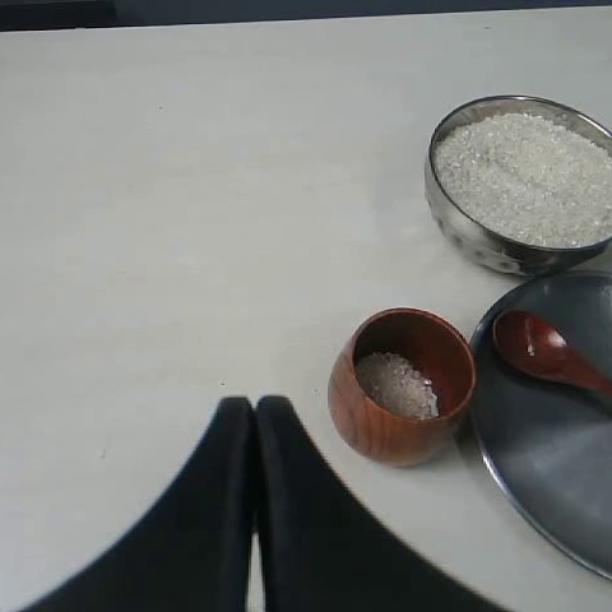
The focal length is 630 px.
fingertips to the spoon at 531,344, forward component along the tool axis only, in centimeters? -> Around 27.0 cm to go.
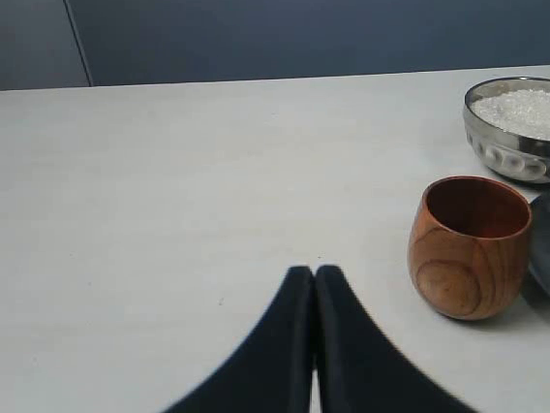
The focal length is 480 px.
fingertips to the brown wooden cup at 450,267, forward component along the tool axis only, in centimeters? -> Around 14.8 cm to go.
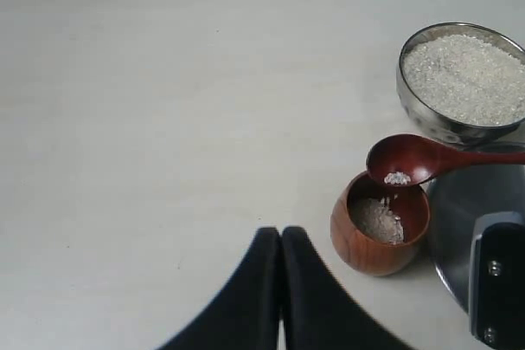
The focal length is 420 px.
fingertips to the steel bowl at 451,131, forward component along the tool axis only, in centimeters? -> Around 28.0 cm to go.
